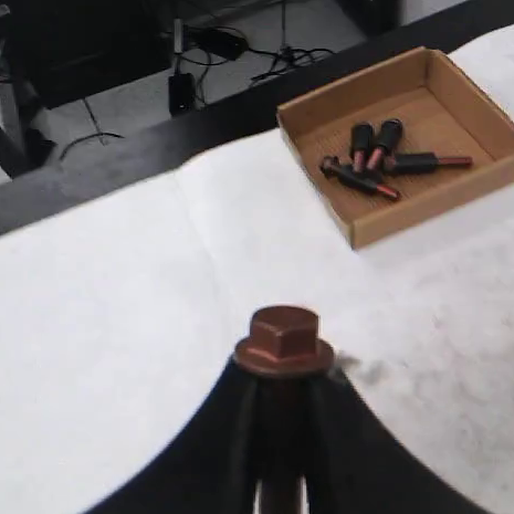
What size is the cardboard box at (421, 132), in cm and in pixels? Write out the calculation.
True size ≈ 16.3 cm
Endpoints: (312, 180), (492, 102)
Size in pixels = √((492 − 312)² + (180 − 102)²) = 196 px
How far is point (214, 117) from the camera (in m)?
0.558
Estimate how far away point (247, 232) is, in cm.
46.9
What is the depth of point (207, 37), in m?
1.799
